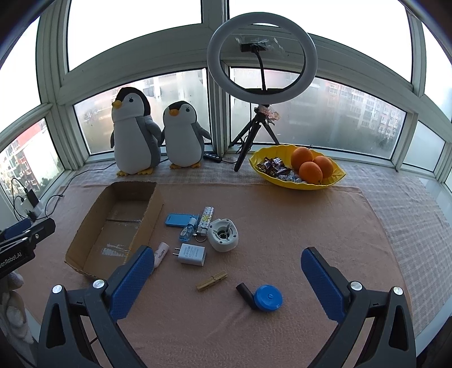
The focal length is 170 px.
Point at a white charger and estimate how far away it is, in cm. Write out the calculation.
Location: (192, 253)
Endpoints: (187, 264), (191, 244)
Size in the image = √((191 − 187)² + (264 − 244)²) = 20 px
Physical size ≈ 3.8 cm
Distance from the camera = focal length × physical size / size in the image = 170 × 3.8 / 20 = 32.3 cm
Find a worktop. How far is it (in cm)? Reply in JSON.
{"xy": [311, 220], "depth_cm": 38.3}
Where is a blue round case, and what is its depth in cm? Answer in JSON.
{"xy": [268, 297], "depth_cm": 24.4}
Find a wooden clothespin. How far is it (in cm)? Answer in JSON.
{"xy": [212, 281], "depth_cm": 27.8}
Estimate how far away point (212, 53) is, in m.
0.286
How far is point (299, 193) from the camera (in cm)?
45.6
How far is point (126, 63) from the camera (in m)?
0.356
